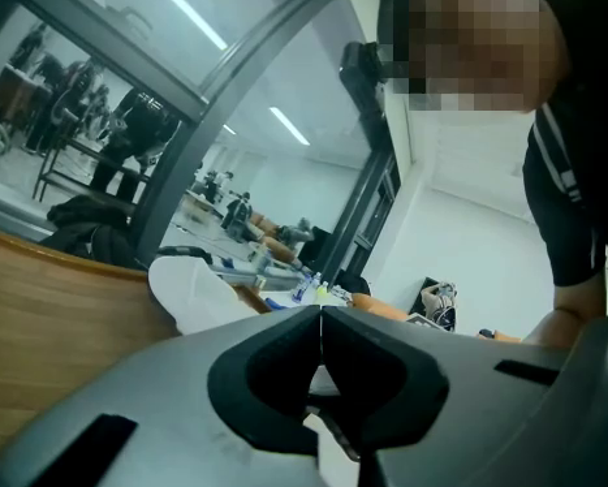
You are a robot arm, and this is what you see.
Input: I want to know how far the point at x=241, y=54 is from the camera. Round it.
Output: 50 centimetres
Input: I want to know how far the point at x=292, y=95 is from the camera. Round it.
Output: 117 centimetres
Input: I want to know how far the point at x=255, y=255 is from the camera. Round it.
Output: 157 centimetres
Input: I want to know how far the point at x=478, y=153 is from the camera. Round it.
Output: 196 centimetres
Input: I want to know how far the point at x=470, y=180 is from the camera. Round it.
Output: 260 centimetres
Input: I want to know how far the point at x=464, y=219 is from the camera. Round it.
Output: 285 centimetres
